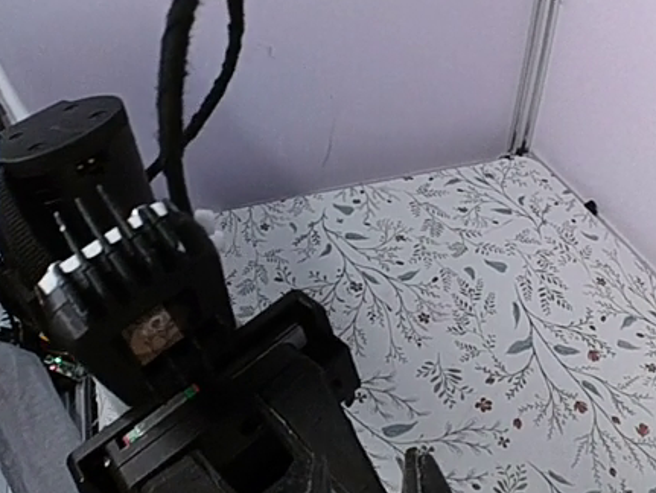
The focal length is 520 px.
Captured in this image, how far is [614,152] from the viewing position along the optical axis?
0.67 metres

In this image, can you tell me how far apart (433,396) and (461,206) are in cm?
32.4

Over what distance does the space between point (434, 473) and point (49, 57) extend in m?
0.68

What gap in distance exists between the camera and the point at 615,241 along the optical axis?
0.67 m

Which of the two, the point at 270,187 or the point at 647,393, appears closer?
the point at 647,393

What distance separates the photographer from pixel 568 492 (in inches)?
16.12

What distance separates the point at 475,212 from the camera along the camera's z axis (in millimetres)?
719

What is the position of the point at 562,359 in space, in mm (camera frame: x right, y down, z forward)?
(256, 128, 522)

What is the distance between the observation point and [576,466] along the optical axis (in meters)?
0.43

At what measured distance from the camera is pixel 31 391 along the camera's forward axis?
1.398 ft

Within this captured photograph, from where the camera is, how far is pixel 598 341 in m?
0.54

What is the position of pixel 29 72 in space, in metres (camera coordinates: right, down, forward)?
(-0.391, -0.218, 0.571)

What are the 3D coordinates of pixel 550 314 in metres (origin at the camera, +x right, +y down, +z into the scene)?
(0.262, 0.083, 0.573)

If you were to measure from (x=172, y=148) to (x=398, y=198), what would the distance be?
641mm

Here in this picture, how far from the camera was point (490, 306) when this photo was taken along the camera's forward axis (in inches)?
23.11

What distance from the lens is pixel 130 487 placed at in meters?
0.13

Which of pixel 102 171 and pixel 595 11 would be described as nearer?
pixel 102 171

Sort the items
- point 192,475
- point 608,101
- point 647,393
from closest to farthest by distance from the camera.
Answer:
point 192,475 → point 647,393 → point 608,101

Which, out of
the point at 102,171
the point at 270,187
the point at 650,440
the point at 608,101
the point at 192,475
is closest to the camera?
the point at 192,475

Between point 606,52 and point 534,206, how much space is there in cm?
25.4

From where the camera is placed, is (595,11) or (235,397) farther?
(595,11)

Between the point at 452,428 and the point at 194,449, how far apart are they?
0.39m

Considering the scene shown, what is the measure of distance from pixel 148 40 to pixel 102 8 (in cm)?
7.4
